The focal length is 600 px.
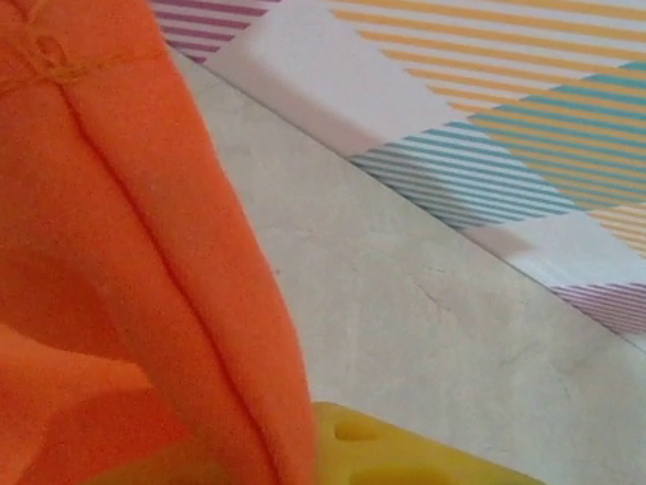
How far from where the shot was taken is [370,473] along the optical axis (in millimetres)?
72

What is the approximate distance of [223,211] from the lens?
63 mm

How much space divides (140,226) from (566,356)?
39.0 centimetres

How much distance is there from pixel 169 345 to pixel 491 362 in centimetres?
32.1

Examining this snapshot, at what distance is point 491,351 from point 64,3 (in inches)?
13.15

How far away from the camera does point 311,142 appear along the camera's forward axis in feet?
0.955

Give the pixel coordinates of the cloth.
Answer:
(20,221)

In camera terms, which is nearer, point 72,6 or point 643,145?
point 72,6

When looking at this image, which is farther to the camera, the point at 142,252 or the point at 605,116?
the point at 605,116

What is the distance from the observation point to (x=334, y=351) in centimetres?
29.0

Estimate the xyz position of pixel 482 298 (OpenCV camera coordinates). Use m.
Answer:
(0.093, 0.032, 0.356)

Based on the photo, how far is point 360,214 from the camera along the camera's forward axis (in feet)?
1.004

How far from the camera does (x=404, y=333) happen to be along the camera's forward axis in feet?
1.041

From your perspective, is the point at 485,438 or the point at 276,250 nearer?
the point at 276,250

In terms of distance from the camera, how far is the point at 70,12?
59mm

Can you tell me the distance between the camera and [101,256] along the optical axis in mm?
60

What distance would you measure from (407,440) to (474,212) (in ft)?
0.840

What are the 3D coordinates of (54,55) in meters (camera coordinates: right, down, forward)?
(-0.027, -0.019, 0.058)
